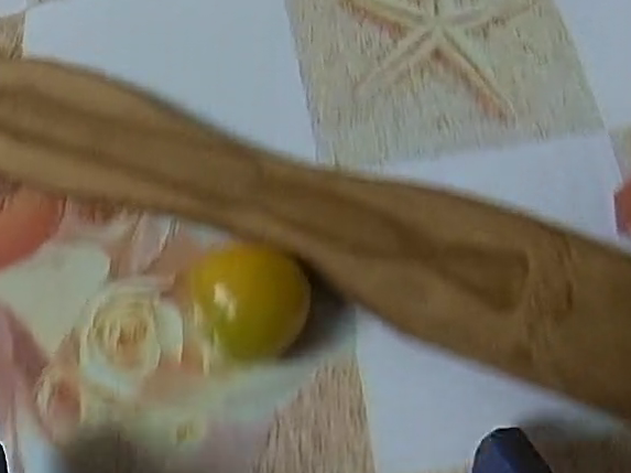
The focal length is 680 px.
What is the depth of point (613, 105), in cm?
13.5
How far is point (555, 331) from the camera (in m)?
0.11
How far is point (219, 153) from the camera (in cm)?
13.4
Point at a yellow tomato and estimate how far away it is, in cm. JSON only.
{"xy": [250, 301], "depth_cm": 11.5}
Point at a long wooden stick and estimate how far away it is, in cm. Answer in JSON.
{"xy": [253, 191], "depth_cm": 13.0}
